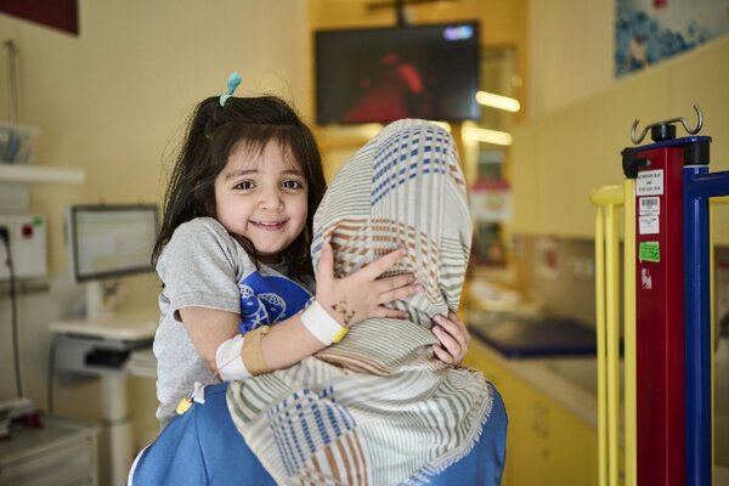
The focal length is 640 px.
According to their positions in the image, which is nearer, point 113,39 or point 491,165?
point 113,39

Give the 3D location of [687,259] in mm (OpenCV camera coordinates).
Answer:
(528, 27, 1046)

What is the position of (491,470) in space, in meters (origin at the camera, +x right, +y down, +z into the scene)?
(0.18, 0.32, 0.89)

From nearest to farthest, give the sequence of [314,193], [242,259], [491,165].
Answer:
[242,259], [314,193], [491,165]

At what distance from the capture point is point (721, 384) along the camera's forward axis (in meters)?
2.03

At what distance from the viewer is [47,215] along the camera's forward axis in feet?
8.87

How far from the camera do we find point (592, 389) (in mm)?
2734

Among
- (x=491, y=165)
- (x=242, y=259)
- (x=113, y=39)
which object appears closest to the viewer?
(x=242, y=259)

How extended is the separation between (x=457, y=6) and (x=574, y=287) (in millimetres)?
2271

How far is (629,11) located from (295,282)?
2.41m

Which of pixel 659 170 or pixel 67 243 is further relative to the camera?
pixel 67 243

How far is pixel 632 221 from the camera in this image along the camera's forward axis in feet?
3.70

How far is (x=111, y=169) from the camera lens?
3.00 metres

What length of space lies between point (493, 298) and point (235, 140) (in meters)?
3.25

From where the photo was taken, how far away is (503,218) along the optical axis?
3.83 m

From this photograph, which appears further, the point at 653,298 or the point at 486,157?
the point at 486,157

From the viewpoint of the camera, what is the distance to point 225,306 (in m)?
0.93

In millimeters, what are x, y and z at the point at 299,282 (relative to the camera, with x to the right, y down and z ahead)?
(-121, 73, 1188)

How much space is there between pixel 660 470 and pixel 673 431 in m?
0.07

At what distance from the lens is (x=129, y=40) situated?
10.1ft

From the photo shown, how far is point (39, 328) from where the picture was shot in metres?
2.67

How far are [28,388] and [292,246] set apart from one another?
1.97 m

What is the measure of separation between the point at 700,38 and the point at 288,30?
9.10 feet
